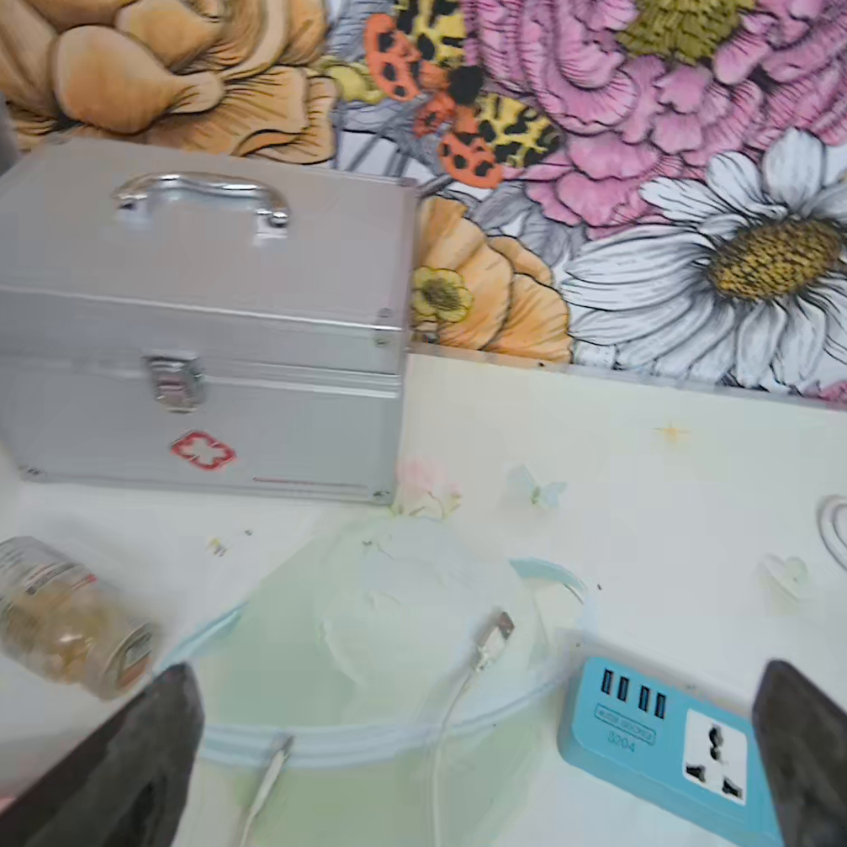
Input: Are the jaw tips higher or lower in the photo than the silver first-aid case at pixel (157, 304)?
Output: Lower.
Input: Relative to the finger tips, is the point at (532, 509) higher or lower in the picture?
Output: Higher.
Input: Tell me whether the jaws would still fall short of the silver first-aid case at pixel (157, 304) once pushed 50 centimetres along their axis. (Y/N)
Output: N.
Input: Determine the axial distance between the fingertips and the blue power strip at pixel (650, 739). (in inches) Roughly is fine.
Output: 5 inches.
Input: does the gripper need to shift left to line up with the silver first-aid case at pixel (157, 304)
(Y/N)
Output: Y.
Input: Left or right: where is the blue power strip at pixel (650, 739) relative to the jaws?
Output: Right.
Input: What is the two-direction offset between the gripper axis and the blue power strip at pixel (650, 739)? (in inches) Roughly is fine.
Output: Right 4 inches, then down 9 inches.
